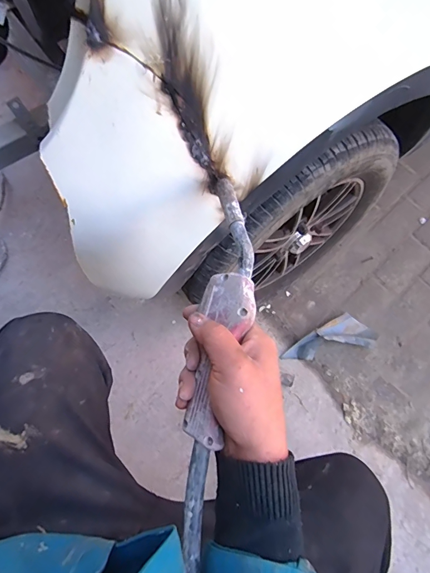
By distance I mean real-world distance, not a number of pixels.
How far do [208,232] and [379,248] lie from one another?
0.81 metres

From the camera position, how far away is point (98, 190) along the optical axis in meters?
0.39

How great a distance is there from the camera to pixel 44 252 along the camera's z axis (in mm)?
1012

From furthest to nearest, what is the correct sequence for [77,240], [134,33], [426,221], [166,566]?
[426,221], [77,240], [134,33], [166,566]

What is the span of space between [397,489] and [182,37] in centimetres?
99.8

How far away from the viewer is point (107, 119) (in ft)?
1.12

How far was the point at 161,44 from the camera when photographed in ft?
0.99

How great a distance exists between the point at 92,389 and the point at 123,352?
38.5cm

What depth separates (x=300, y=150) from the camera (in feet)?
1.44

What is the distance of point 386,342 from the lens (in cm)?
101.6

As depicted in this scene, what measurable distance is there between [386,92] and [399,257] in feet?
2.50

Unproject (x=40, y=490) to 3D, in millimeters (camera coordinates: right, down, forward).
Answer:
(-206, 242, 443)

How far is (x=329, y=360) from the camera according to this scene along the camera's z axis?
100.2cm

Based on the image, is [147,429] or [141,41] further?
[147,429]

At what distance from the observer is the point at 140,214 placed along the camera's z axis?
1.412 feet

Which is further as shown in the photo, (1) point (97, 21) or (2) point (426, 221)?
(2) point (426, 221)

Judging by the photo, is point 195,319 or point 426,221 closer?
point 195,319

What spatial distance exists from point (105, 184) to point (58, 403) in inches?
11.50

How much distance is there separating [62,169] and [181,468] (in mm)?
690

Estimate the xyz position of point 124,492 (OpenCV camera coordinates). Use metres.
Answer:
(-0.112, 0.256, 0.464)

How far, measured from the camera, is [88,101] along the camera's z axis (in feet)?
1.06

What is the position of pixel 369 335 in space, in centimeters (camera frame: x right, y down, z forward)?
(41.4, 13.2, 100.1)

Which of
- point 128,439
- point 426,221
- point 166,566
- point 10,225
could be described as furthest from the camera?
point 426,221
